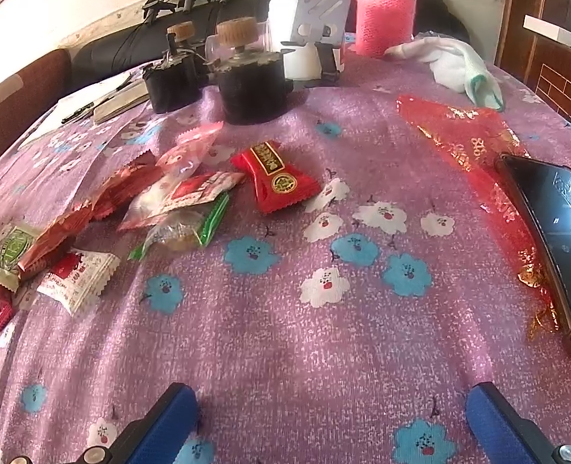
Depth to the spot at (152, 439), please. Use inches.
2.7 in

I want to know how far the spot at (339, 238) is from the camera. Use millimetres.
142 mm

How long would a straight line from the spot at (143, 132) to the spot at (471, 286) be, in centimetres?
30.0 cm

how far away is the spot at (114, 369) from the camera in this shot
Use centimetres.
11.3 cm

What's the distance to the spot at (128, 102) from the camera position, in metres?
0.371 m

